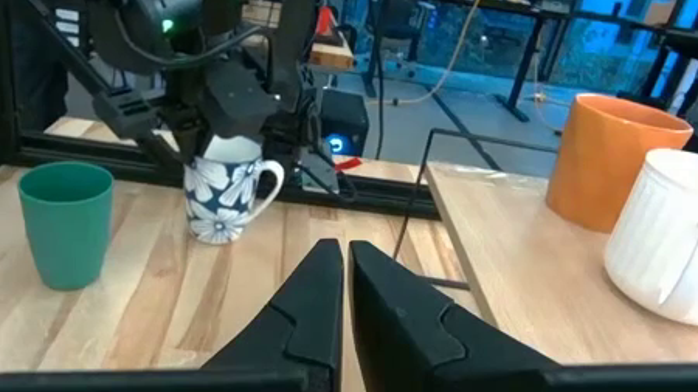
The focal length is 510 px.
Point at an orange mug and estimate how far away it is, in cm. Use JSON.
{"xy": [615, 129], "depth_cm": 38.0}
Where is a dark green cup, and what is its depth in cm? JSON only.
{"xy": [67, 189], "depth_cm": 47.5}
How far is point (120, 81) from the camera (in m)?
0.428
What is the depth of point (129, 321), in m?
0.444
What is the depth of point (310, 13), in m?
0.551
